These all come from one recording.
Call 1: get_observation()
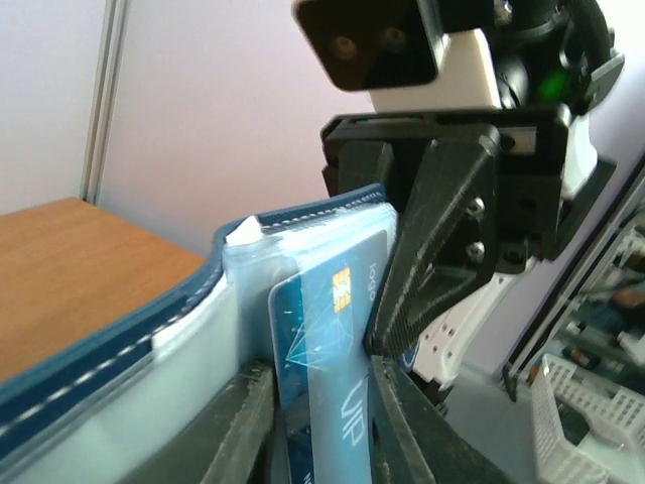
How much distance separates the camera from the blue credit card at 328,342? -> 9.4 centimetres
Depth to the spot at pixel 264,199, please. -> 81.6 centimetres
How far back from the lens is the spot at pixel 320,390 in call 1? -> 9.1 centimetres
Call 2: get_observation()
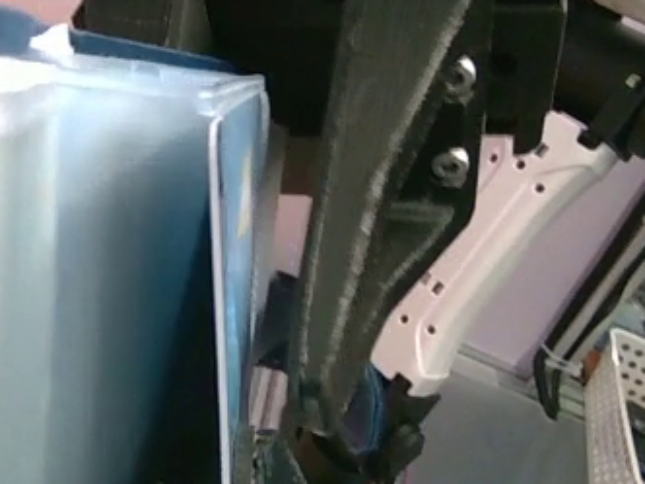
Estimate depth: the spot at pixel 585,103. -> 46.3 centimetres
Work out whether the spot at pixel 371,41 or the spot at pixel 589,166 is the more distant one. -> The spot at pixel 589,166
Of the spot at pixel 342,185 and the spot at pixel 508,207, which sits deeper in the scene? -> The spot at pixel 508,207
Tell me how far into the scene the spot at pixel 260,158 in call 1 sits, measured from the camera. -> 79.4 centimetres
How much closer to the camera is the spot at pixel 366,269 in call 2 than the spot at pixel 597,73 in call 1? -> 10.2 centimetres
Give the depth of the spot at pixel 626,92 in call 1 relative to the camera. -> 62.4 centimetres
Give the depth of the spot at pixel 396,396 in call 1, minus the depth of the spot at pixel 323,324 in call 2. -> -3.1 centimetres
